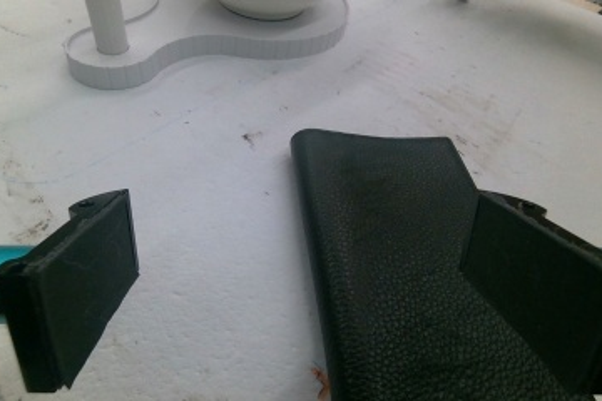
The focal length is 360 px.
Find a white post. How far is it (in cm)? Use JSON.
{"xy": [104, 17], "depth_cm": 22.2}
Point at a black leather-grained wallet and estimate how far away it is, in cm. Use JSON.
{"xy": [423, 336], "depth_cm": 13.4}
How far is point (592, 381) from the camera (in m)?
0.063
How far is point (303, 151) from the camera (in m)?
0.194
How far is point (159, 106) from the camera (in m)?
0.231
